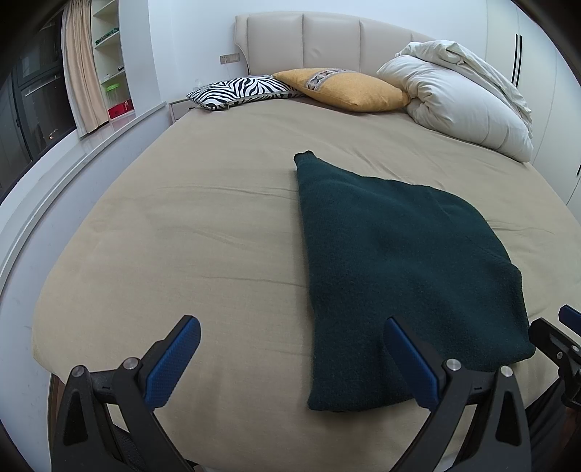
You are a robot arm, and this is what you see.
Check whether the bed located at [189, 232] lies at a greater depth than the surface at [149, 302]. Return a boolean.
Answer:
True
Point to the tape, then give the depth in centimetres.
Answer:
The camera can't see the tape from here.
